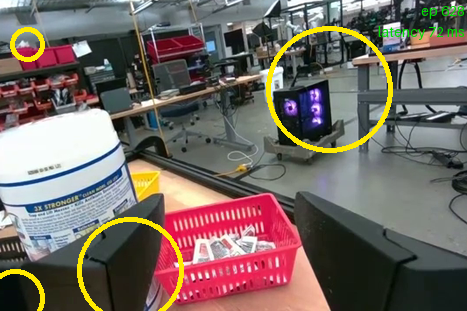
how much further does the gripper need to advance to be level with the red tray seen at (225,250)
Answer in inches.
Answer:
Roughly 6.7 in.
